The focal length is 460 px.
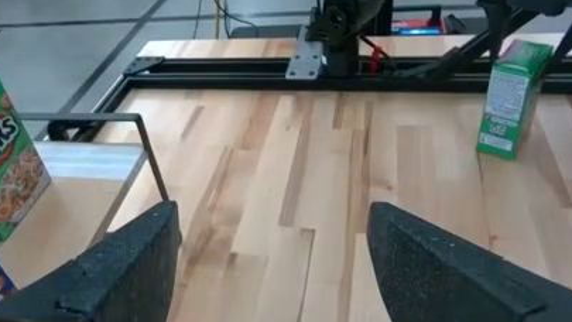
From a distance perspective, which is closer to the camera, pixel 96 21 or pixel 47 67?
pixel 47 67

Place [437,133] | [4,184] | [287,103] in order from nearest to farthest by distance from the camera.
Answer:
[4,184], [437,133], [287,103]

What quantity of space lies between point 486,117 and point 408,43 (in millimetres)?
287

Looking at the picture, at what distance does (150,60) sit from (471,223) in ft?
1.972

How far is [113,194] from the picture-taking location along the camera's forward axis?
1.222ft

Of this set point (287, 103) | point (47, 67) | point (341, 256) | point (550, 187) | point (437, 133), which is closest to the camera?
point (341, 256)

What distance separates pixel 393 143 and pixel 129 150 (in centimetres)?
35.3

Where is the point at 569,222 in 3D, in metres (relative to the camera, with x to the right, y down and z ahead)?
(0.290, 0.062, 0.508)

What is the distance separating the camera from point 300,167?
0.601 m

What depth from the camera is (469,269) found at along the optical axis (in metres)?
0.076

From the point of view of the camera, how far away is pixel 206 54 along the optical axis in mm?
837

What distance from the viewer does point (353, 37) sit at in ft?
2.230

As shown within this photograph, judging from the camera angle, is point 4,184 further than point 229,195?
No

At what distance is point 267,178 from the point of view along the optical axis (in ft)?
1.931

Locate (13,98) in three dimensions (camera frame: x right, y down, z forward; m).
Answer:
(-1.572, -0.361, 2.456)

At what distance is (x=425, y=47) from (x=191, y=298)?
0.566m

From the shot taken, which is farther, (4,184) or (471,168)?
(471,168)

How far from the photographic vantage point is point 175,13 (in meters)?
3.134

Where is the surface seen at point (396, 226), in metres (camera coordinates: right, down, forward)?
(0.021, 0.013, 0.094)

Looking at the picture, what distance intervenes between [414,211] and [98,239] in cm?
34.3

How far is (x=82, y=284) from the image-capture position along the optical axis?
0.209 ft

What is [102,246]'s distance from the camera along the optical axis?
77 mm

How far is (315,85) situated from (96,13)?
3124 mm
